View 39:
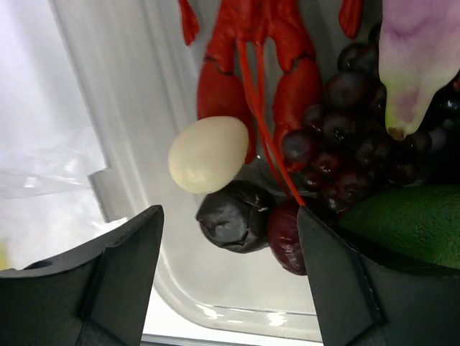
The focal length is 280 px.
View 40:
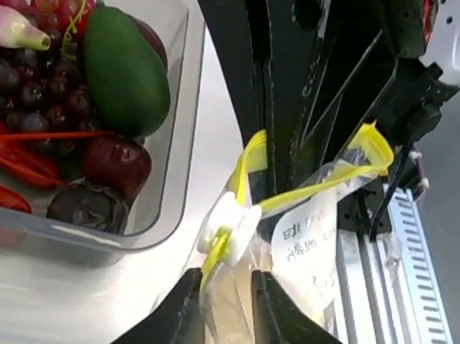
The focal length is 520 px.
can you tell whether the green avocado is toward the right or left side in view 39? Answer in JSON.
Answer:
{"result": "right"}
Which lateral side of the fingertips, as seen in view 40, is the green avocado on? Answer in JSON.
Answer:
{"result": "left"}
